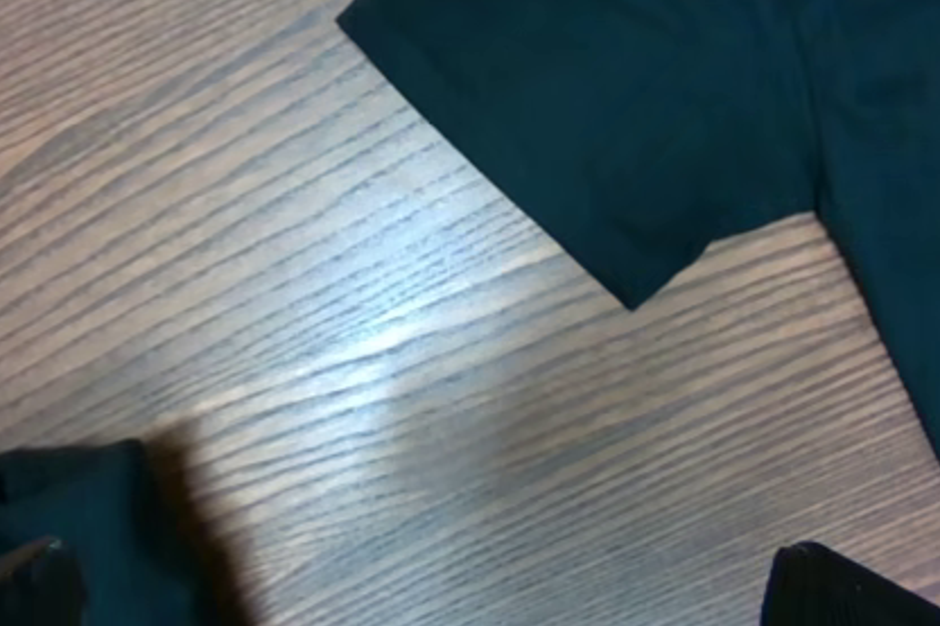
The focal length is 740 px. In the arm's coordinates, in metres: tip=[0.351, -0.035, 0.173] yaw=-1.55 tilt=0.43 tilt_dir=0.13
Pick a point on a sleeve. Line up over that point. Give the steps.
Sleeve: pixel (572, 30)
Spot straight below the gripper: (448, 404)
Offset right in the picture ≈ 0.045 m
Offset up in the picture ≈ 0.139 m
Picture right, in the arm's axes = (cos(yaw), sin(yaw)) = (cos(-1.55), sin(-1.55)) = (0.021, -1.000)
Picture up, in the arm's axes = (-sin(yaw), cos(yaw)) = (1.000, 0.021)
Move = offset right × picture right + offset up × picture up = 0.045 × (0.021, -1.000) + 0.139 × (1.000, 0.021) = (0.140, -0.042) m
Target = tip + move = (0.351, -0.035) + (0.140, -0.042) = (0.491, -0.077) m
Distance to move = √(0.140² + (-0.042)²) = 0.146 m
Lined up before moving (within 0.02 m)? 0.146 ≥ 0.02, so no
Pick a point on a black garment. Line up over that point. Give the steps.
Black garment: pixel (703, 68)
Spot straight below the gripper: (448, 404)
Offset right in the picture ≈ 0.093 m
Offset up in the picture ≈ 0.125 m
Picture right, in the arm's axes = (cos(yaw), sin(yaw)) = (cos(-1.55), sin(-1.55)) = (0.021, -1.000)
Picture up, in the arm's axes = (-sin(yaw), cos(yaw)) = (1.000, 0.021)
Move = offset right × picture right + offset up × picture up = 0.093 × (0.021, -1.000) + 0.125 × (1.000, 0.021) = (0.127, -0.090) m
Target = tip + move = (0.351, -0.035) + (0.127, -0.090) = (0.478, -0.125) m
Distance to move = √(0.127² + (-0.090)²) = 0.156 m
Lined up before moving (within 0.02 m)? 0.156 ≥ 0.02, so no
